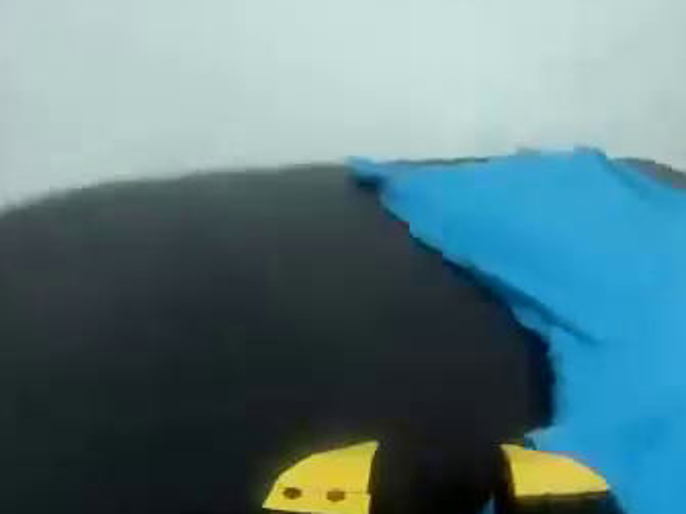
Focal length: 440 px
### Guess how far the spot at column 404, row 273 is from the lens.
That's 0.299 m.

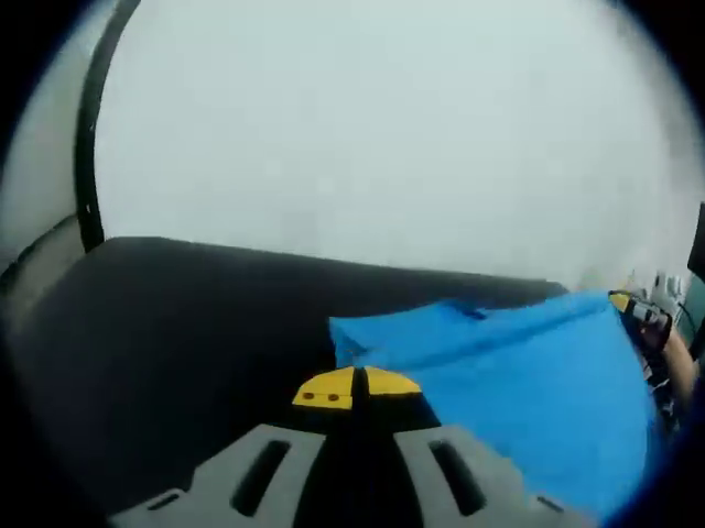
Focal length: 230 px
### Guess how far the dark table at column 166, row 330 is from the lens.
That's 0.179 m.

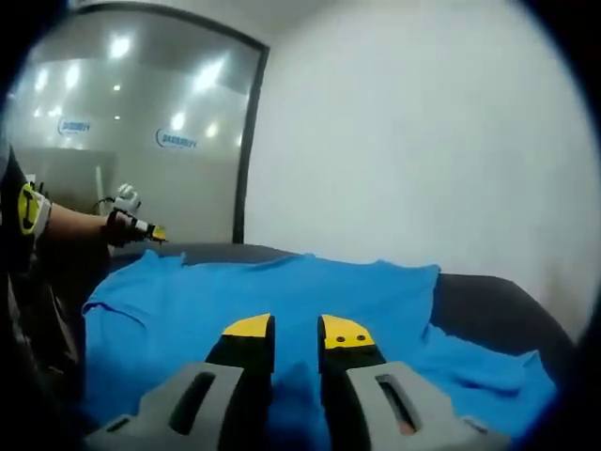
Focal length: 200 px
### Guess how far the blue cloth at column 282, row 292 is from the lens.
That's 0.306 m.

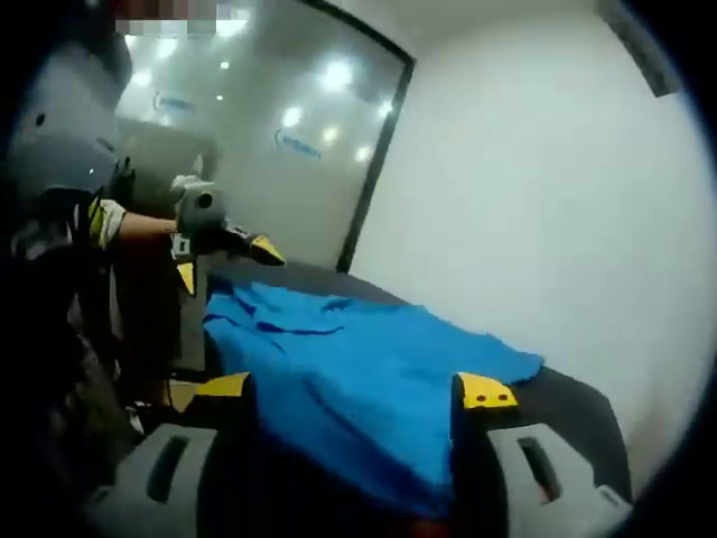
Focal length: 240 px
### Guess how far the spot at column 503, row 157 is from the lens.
That's 0.668 m.

